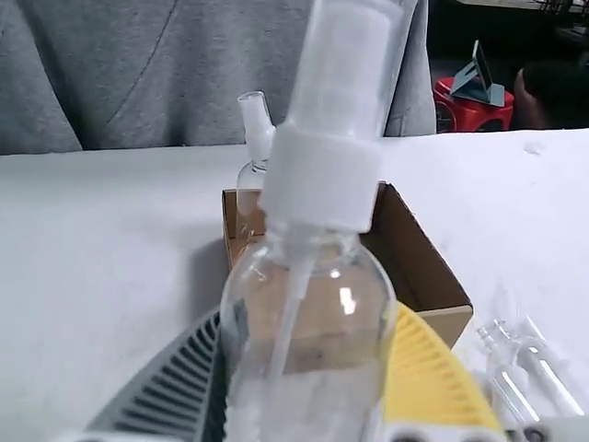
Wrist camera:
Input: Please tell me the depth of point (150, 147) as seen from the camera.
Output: 20 inches
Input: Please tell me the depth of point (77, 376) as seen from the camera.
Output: 11 inches
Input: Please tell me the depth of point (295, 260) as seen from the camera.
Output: 5 inches
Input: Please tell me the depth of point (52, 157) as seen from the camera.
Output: 19 inches
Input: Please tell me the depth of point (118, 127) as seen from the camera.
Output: 19 inches
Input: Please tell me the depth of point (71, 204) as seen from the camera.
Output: 16 inches
